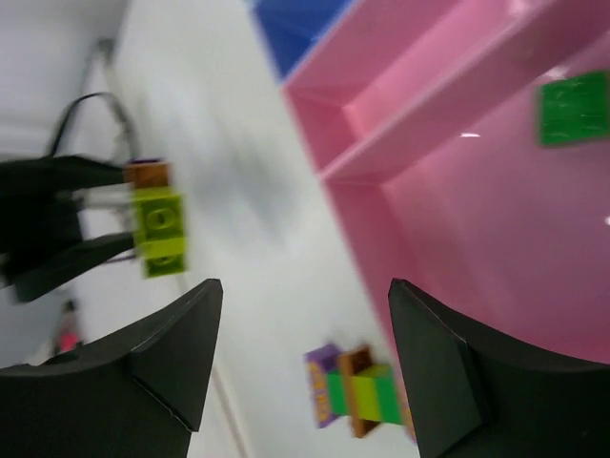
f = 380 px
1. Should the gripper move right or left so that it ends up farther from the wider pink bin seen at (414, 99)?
left
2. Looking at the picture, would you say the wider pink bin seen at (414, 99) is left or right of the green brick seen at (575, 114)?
left
